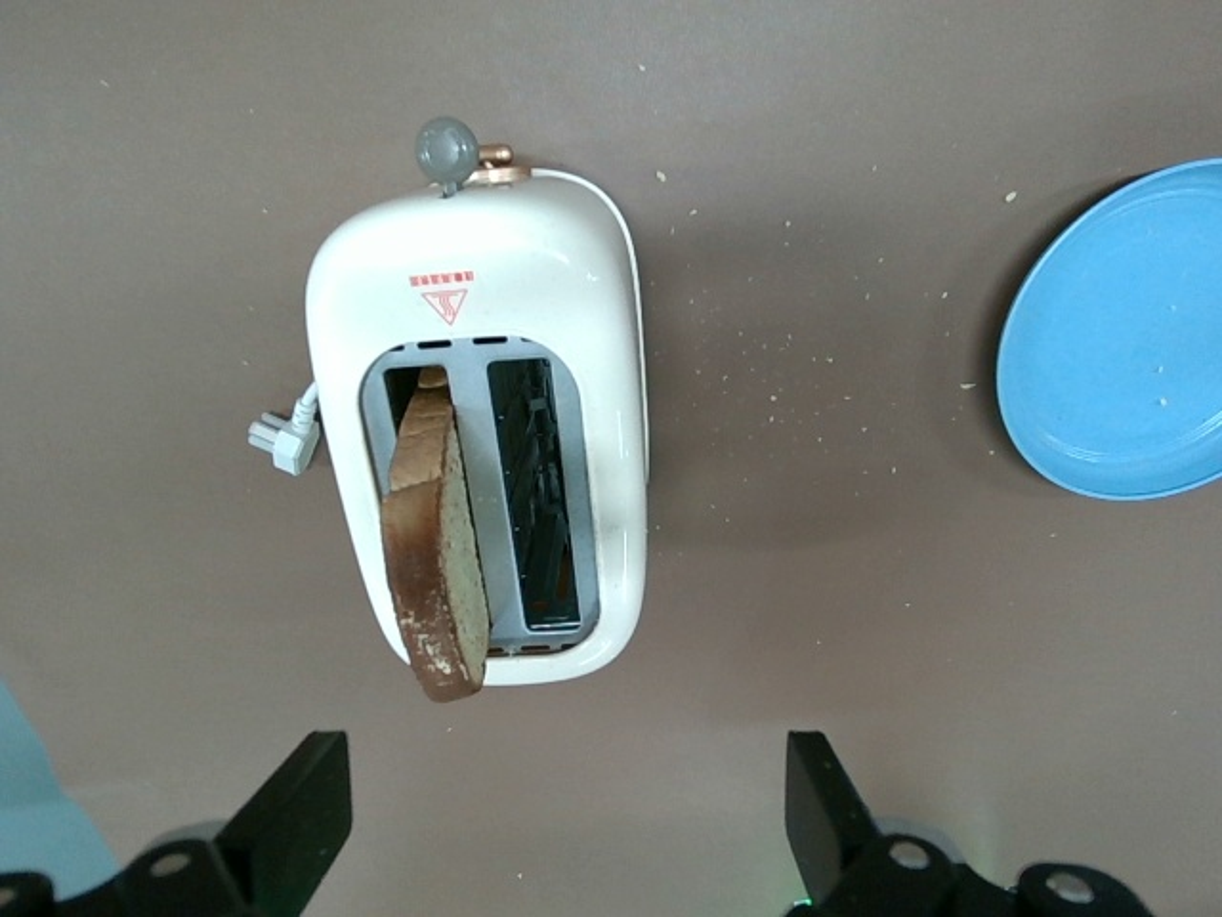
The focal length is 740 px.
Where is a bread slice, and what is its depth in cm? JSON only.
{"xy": [434, 577], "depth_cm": 24.9}
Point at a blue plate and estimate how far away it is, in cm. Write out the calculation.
Pixel: (1110, 362)
Endpoints: (1110, 195), (1110, 497)
Apparent span = 497 - 195 = 302 px
Actual span ~ 18.4 cm
Depth = focal length * actual span / apparent span = 740 * 18.4 / 302 = 45.1 cm
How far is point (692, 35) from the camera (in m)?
0.382
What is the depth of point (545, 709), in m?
0.565
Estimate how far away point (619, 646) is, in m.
0.345
